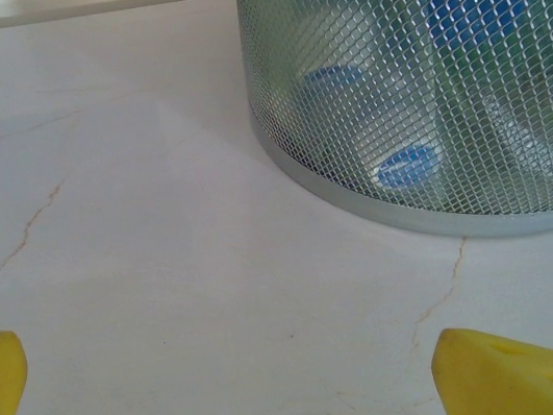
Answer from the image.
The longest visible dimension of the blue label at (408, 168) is 26 mm.
